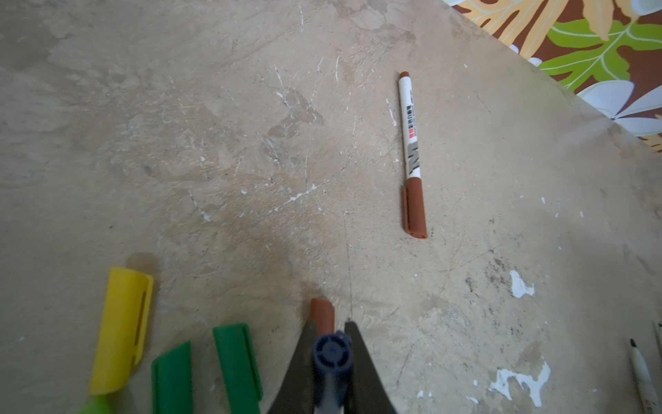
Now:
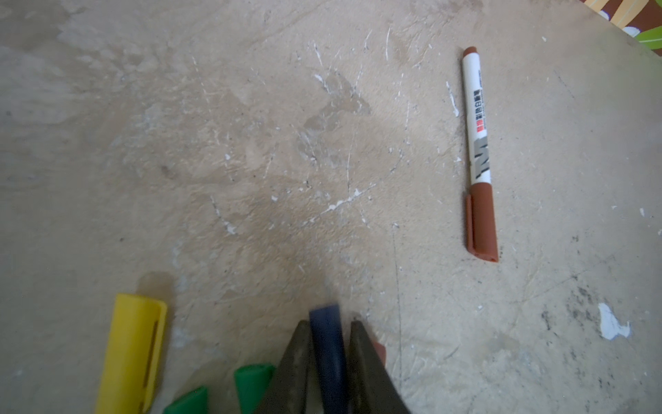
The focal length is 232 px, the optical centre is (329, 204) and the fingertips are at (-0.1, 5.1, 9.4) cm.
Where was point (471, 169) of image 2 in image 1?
[406, 168]
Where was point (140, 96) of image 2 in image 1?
[124, 108]
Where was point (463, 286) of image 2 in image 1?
[401, 259]
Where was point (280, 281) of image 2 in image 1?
[250, 258]
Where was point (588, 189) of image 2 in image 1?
[501, 183]
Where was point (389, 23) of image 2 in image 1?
[338, 51]
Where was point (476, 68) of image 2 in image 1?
[408, 89]
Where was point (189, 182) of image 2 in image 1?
[169, 179]
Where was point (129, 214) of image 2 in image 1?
[117, 206]
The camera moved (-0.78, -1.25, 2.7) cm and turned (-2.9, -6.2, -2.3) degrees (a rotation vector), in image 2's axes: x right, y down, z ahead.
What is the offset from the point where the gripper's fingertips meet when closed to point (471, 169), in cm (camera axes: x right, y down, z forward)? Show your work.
In image 1: (406, 168)
Lens distortion: small
With the camera's turn undone = (406, 168) rotated by (2.9, 6.2, 2.3) degrees = (438, 158)
Shift in x = 438 − 471 = -33 px
Pixels from centre = 438 − 329 = 109 px
Depth = (focal length × move right − pixels from centre × move ahead) / shift = (232 × (-0.78) − 109 × 2.7) / (-33) = (-180.96 − 294.3) / (-33) = -475.26 / (-33) = 14.4 cm
Right of the camera ≈ 8.8 cm
Down from the camera ≈ -2.0 cm
Offset = (right, down, depth) − fingertips = (8.8, -2.0, 14.4) − (-0.1, 5.1, 9.4) = (8.9, -7.1, 5.0) cm
If I closed now, would that point be between the fingertips? no
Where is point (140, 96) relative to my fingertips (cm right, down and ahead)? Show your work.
In image 1: (124, 108)
Lens distortion: small
With the camera's turn undone = (124, 108) rotated by (2.9, 6.2, 2.3) degrees = (165, 95)
Shift in x = 165 − 140 = 25 px
Pixels from centre = 165 − 329 = -164 px
Depth = (focal length × move right − pixels from centre × move ahead) / shift = (232 × (-0.78) − (-164) × 2.7) / 25 = (-180.96 − (-442.8)) / 25 = 261.84 / 25 = 10.5 cm
Right of the camera ≈ -8.6 cm
Down from the camera ≈ -4.6 cm
Offset = (right, down, depth) − fingertips = (-8.6, -4.6, 10.5) − (-0.1, 5.1, 9.4) = (-8.5, -9.7, 1.1) cm
If I closed now, would that point be between the fingertips? no
